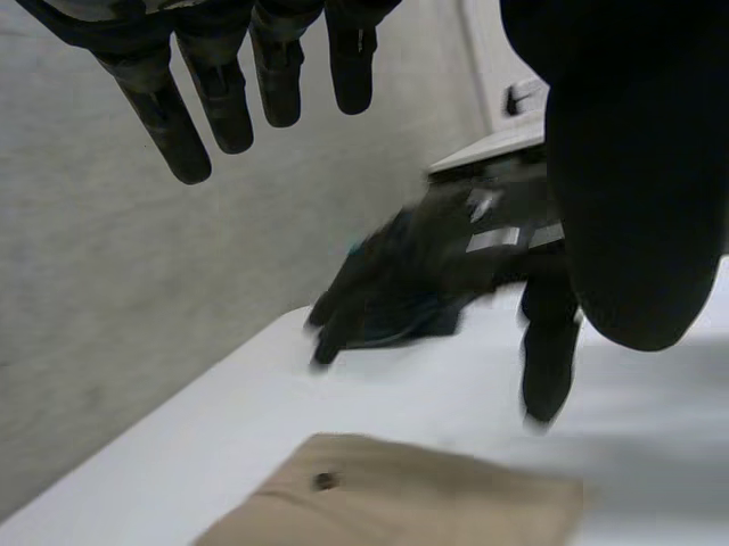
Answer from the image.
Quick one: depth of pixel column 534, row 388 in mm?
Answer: 237 mm.
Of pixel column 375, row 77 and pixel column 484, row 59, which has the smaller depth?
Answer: Pixel column 375, row 77.
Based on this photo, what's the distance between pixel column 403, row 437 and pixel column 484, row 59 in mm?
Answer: 2343 mm.
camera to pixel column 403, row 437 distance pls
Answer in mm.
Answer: 439 mm.
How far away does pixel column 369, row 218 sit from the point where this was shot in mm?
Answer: 1348 mm.
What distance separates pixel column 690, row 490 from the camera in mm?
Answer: 294 mm.
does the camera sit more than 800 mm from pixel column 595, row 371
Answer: No.
